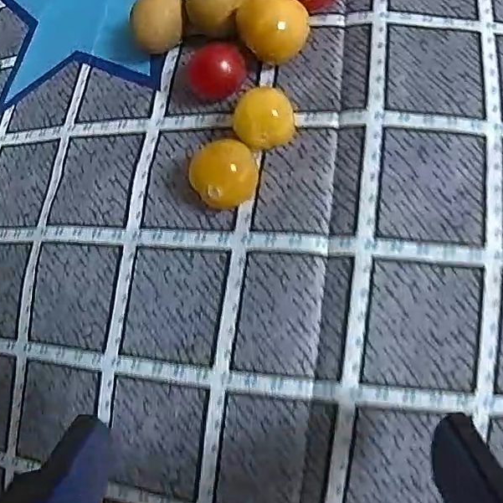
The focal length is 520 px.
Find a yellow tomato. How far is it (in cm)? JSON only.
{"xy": [265, 116], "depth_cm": 15.1}
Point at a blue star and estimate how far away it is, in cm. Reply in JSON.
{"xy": [74, 10], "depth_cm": 20.0}
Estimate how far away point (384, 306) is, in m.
0.147
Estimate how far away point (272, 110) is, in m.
0.151
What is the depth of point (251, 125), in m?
0.152
